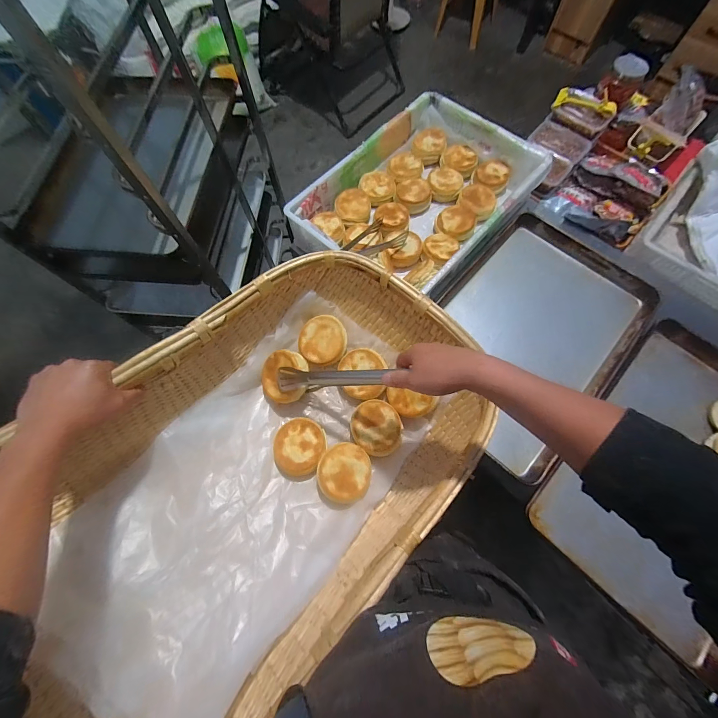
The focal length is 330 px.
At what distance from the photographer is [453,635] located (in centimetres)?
26.5

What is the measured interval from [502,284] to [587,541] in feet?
1.952

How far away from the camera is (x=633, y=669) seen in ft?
3.997

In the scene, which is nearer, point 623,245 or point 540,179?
point 540,179

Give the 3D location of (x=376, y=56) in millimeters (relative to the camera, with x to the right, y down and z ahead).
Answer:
(115, -1983, 2139)

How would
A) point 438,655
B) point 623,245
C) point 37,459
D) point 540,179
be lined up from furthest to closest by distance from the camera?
point 623,245
point 540,179
point 37,459
point 438,655

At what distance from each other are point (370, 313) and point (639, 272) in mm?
840

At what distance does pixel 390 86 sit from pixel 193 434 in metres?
2.682

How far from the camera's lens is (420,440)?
0.645m

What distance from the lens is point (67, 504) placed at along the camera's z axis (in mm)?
497

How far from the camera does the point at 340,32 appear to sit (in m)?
1.930

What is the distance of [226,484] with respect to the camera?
589mm

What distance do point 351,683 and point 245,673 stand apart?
0.312 metres

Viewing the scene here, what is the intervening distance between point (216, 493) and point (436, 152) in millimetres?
1037

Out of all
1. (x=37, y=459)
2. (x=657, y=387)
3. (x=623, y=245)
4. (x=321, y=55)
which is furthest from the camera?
(x=321, y=55)

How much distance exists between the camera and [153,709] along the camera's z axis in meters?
0.410

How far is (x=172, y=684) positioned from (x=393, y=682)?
0.393m

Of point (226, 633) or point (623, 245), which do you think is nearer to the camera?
point (226, 633)

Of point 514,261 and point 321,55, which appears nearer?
point 514,261

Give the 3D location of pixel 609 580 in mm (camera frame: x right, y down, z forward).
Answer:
(472, 417, 615)

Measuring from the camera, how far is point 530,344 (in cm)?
81.6

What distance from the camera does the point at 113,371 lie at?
454mm

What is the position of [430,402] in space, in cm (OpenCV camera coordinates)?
(13.2, 8.1, 60.4)
